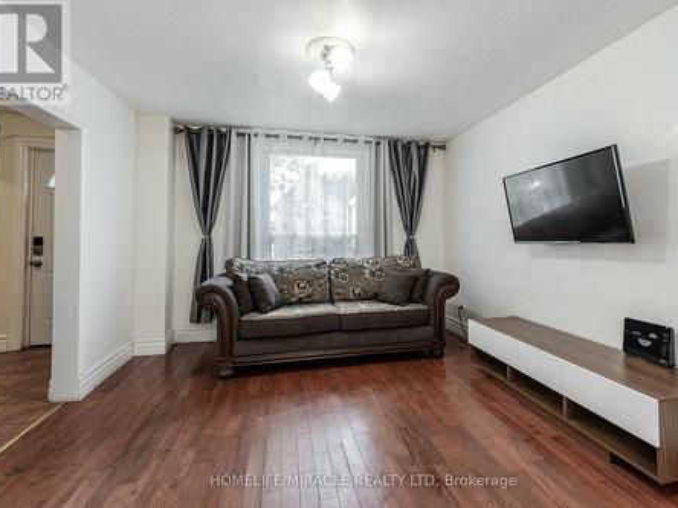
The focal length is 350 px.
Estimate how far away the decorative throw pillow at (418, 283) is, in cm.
362.7
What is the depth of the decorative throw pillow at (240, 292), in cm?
310.9
